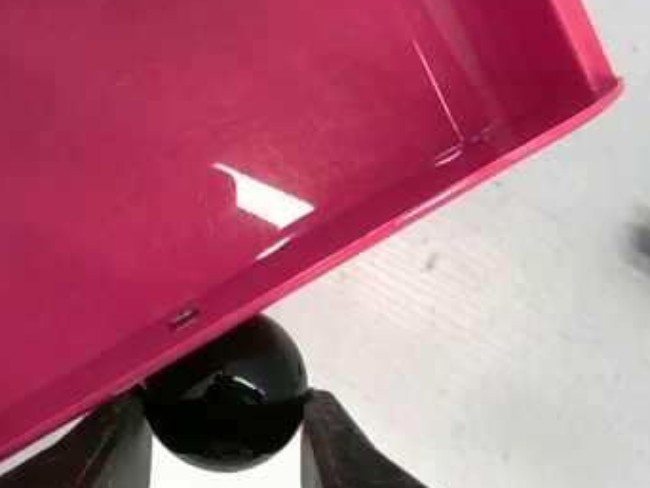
Quick one: the spot at <599, 437> nearer the lens than the spot at <107, 483>?
Answer: nope
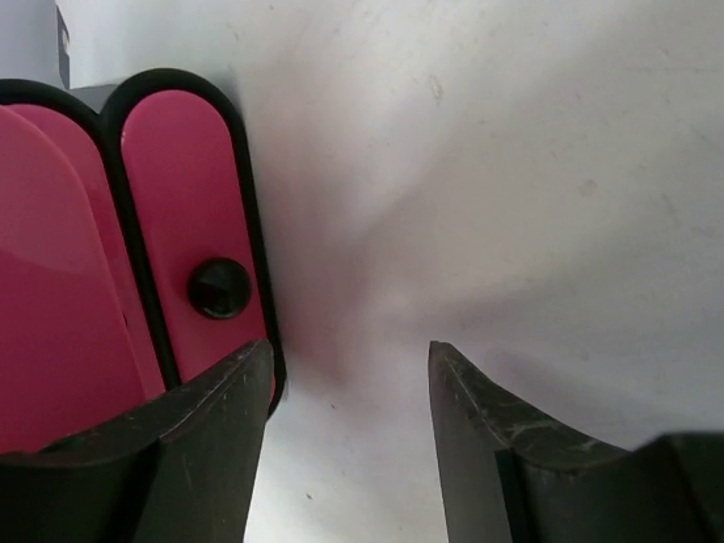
Quick one: the spot at <344, 126> nearer the lens than the spot at <706, 333>?
Answer: nope
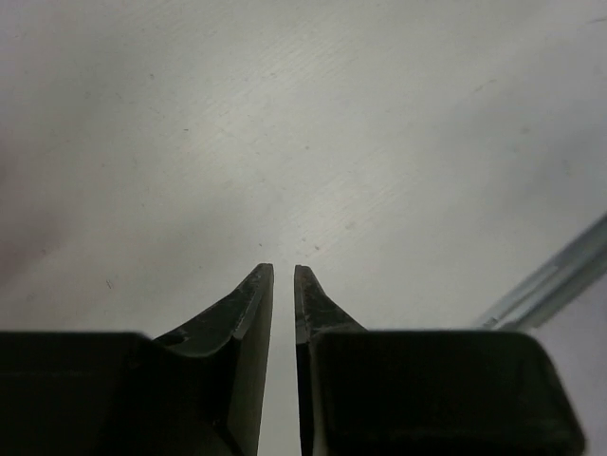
Quick one: the spot at <296, 85> nearer the lens than the spot at <515, 176>?
Answer: yep
